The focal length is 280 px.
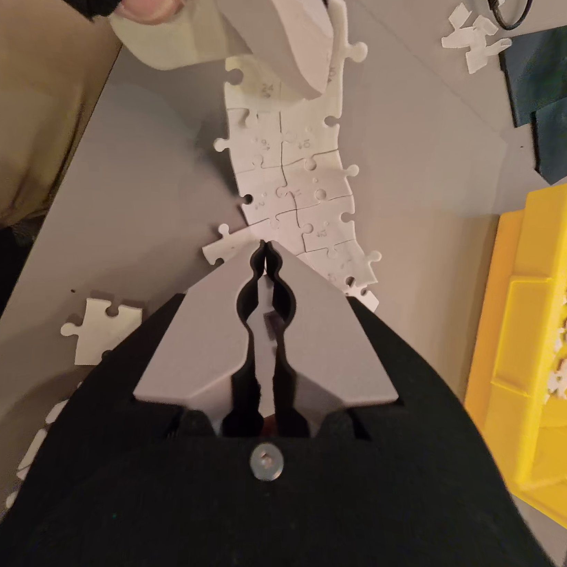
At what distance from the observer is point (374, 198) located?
0.188m

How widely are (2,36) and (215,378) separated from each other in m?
0.233

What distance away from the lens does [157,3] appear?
0.207 feet

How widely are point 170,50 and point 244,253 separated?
74 millimetres

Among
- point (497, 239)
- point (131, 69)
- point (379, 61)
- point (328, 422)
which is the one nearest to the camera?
point (328, 422)

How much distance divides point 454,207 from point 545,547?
0.394 metres

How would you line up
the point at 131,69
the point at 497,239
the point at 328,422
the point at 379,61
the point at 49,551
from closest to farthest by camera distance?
the point at 49,551, the point at 328,422, the point at 131,69, the point at 379,61, the point at 497,239

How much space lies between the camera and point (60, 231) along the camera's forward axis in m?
0.115

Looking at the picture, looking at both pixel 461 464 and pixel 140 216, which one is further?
pixel 140 216

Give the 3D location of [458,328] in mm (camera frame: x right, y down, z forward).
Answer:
(140, 35, 237)

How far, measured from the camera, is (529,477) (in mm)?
201

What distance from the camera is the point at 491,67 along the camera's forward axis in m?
0.240

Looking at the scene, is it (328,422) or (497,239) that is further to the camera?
(497,239)

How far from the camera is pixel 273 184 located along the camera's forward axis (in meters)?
0.142

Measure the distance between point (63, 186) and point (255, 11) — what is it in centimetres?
10.5

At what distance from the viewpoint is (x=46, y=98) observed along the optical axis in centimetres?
16.3

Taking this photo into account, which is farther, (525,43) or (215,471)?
(525,43)

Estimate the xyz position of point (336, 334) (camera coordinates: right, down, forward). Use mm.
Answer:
(15, 15, 83)

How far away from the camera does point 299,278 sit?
0.105 m

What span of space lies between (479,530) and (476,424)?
0.231 m

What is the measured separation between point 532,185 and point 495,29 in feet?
0.432

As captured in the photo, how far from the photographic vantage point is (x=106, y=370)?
0.222 feet

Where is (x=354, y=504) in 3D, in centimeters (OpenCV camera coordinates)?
(1.1, 3.5, 4.7)
